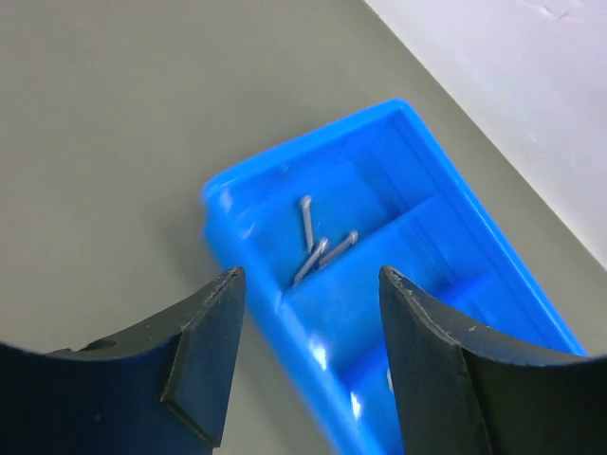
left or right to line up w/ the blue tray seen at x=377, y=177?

Right.

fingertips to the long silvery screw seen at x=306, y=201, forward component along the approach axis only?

6.3 inches.

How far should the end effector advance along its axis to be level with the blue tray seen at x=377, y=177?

8.1 inches.

